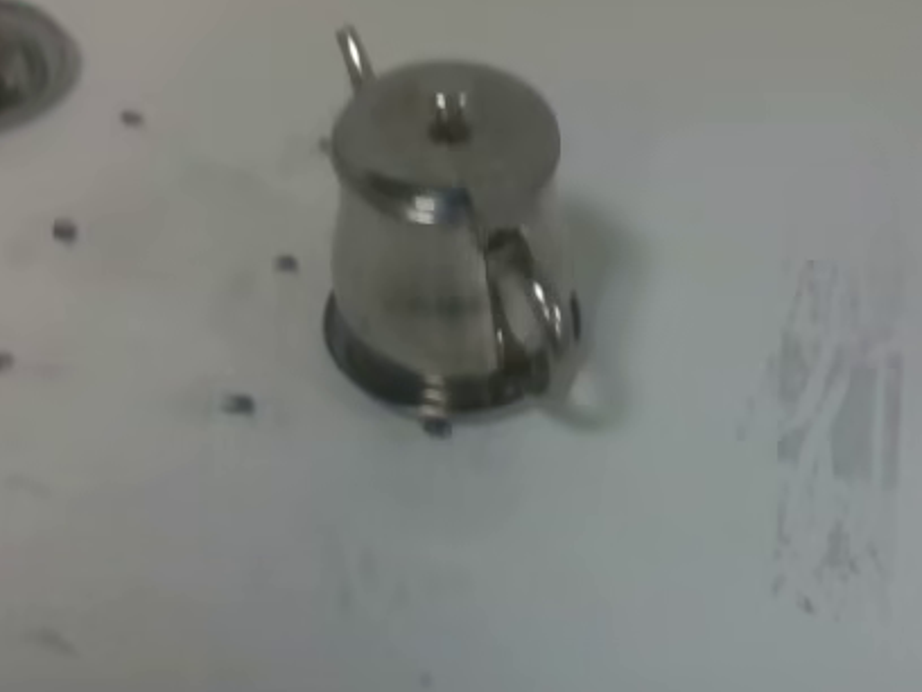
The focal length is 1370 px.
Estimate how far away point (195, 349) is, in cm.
49.8
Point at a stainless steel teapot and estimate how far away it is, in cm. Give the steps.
Location: (453, 317)
Edges: (450, 413), (459, 62)
Size in the image = sqrt((459 - 450)^2 + (413 - 62)^2) = 351 px
Actual size ≈ 11.5 cm
Depth = focal length * actual size / size in the image = 1370 * 11.5 / 351 = 44.9 cm
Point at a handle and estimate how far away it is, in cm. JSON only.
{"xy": [511, 263], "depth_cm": 43.4}
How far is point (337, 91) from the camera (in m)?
0.596
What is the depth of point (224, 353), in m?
0.497
